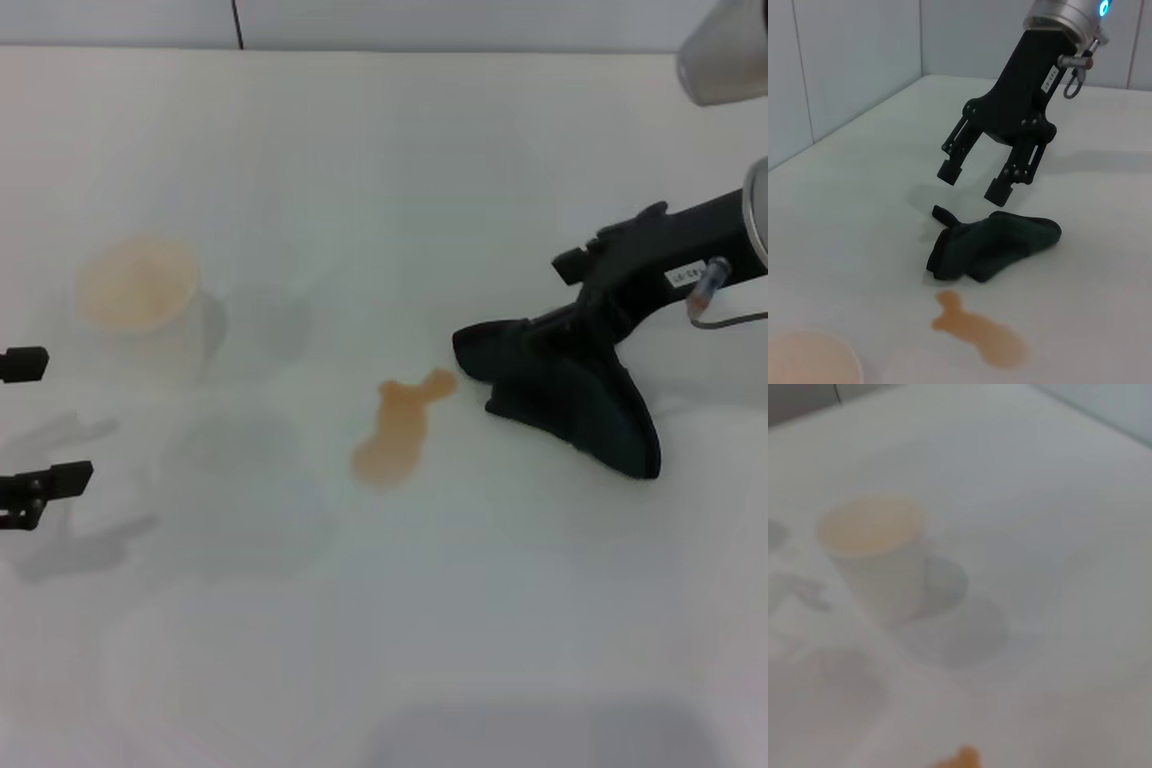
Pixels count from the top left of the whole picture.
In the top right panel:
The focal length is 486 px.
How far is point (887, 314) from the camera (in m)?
0.41
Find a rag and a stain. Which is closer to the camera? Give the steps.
Rag: pixel (992, 244), depth ≈ 44.8 cm
Stain: pixel (980, 336), depth ≈ 38.4 cm
Compare the depths: 38.4 < 44.8
Closer to the camera: stain
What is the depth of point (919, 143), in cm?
72.3
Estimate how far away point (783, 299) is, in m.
0.43
